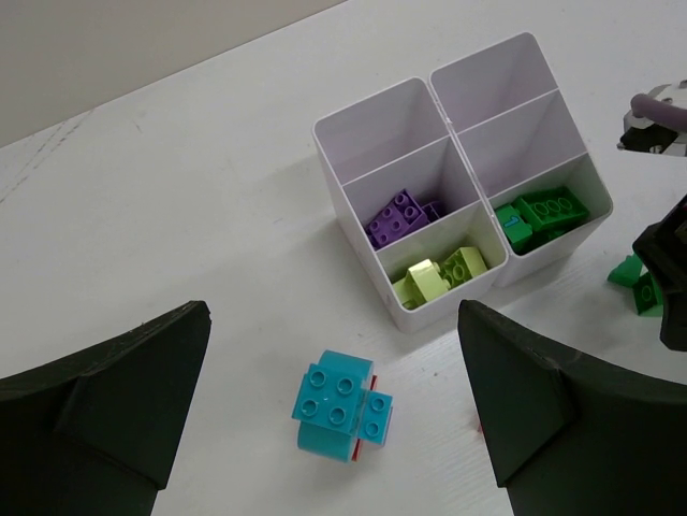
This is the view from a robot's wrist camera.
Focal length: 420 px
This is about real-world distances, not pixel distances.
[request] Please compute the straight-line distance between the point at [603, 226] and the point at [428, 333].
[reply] 7.9 in
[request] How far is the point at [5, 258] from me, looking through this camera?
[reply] 17.7 in
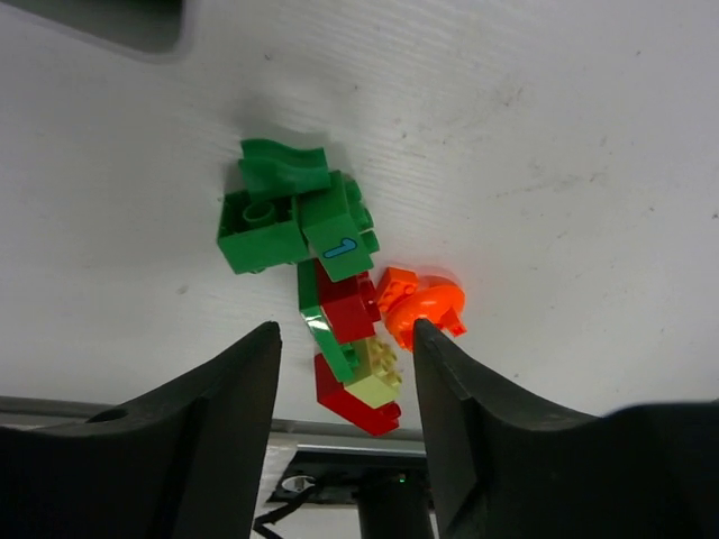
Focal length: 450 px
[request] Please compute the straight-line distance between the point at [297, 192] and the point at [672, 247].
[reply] 8.4 in
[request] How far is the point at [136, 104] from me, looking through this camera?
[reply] 6.2 in
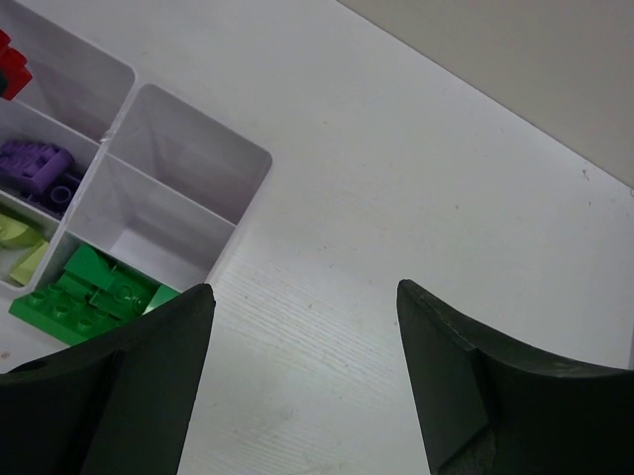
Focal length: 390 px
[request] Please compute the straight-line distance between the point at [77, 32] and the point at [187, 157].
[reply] 8.0 in
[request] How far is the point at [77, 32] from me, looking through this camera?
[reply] 14.7 in
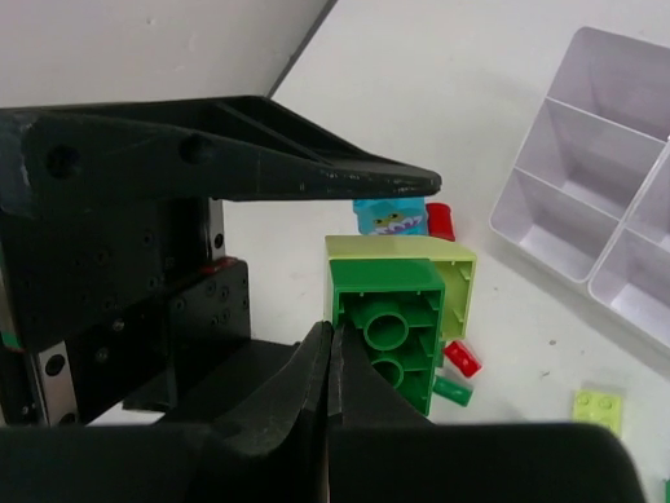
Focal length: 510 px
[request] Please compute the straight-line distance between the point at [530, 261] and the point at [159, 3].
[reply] 22.9 in
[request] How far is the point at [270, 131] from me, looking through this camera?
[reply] 6.8 in
